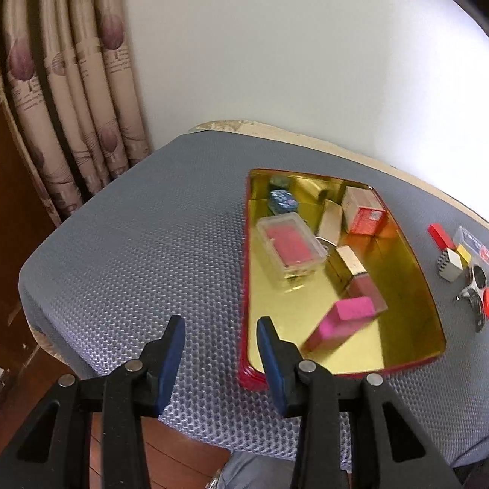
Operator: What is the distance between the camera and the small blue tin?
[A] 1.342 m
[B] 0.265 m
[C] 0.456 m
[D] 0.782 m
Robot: B
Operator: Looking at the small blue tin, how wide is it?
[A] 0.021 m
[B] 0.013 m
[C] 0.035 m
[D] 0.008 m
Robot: C
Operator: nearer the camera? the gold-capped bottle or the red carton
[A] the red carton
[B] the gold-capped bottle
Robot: B
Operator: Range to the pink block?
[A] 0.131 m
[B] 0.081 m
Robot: A
